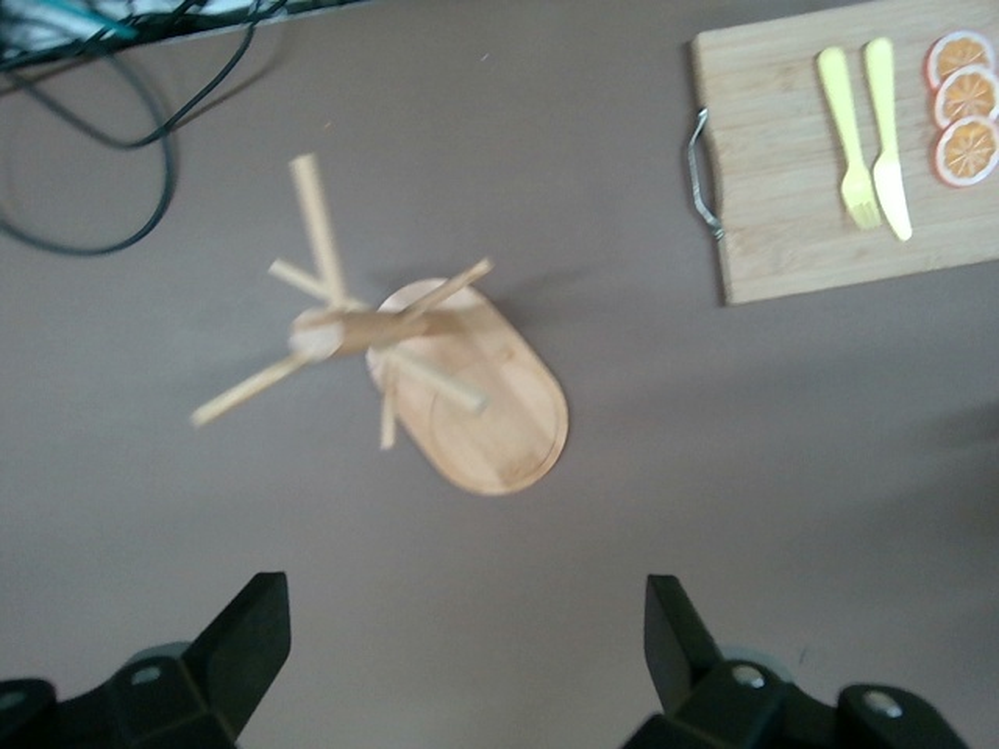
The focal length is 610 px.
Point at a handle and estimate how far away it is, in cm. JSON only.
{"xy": [834, 74], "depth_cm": 51.7}
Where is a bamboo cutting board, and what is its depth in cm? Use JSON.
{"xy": [792, 241], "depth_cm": 54.0}
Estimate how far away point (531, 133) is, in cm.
54.8
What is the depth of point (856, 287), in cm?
55.9
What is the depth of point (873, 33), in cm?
51.8
